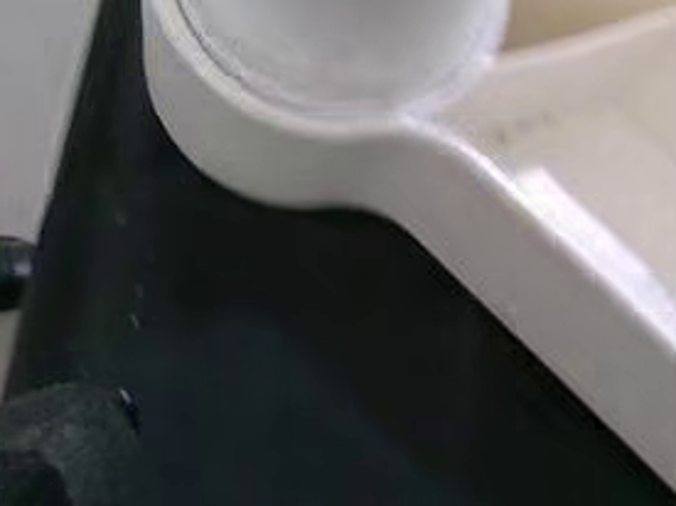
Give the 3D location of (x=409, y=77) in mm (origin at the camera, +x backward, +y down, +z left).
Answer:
(-203, -35, -15)

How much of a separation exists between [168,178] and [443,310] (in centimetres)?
7.0

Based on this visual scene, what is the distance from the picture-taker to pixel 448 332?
23.4cm

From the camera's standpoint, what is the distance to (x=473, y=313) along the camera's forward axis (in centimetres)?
23.5

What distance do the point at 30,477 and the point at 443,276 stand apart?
164 millimetres

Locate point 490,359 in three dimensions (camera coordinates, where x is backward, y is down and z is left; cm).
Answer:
(-23.4, 2.5, -3.6)

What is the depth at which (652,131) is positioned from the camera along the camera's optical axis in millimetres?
257

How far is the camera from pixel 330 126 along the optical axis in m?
0.204

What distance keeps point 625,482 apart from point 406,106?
105 millimetres

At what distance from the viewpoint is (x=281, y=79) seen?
20.1 centimetres

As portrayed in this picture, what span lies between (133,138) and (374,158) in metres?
0.054

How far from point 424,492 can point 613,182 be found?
93 millimetres

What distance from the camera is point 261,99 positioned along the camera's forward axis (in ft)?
0.661

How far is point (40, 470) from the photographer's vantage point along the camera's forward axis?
0.080 metres

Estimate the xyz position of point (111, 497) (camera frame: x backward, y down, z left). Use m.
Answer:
(-0.094, 0.023, 0.021)

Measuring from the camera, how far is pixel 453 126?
0.220 m

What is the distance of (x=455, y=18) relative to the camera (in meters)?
0.198
